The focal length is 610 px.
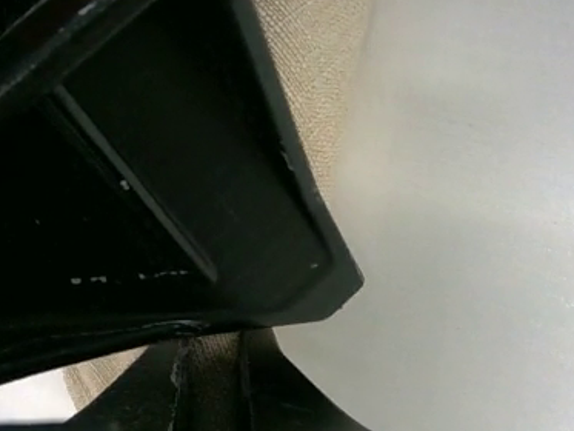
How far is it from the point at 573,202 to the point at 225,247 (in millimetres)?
83

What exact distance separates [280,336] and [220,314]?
63 mm

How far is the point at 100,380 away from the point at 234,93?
12.9cm

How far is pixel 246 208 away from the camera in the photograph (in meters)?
0.097

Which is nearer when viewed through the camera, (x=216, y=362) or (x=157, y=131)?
(x=157, y=131)

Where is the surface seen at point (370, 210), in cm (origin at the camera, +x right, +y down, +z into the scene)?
(2.0, -0.1, 15.5)

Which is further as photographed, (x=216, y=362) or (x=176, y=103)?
(x=216, y=362)

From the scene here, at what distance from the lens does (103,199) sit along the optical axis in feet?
0.266

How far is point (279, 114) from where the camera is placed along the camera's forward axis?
3.40 inches

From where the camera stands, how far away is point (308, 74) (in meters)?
0.138

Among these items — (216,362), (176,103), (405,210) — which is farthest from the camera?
(405,210)

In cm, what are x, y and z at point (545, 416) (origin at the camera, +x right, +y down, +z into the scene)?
(5.7, 4.5, 13.8)

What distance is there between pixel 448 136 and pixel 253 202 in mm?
70

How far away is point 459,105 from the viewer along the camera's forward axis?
149mm

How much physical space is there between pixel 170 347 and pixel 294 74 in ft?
0.214

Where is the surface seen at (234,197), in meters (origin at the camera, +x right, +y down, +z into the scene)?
(-0.008, -0.003, 0.094)

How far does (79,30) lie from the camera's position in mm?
66

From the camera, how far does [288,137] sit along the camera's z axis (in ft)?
0.298

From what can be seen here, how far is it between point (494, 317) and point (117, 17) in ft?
0.363

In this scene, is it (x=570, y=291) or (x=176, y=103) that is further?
(x=570, y=291)

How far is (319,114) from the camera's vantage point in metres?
0.148

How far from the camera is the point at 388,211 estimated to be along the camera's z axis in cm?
15.4

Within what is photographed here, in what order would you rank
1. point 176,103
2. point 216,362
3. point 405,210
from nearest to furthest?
point 176,103 < point 216,362 < point 405,210
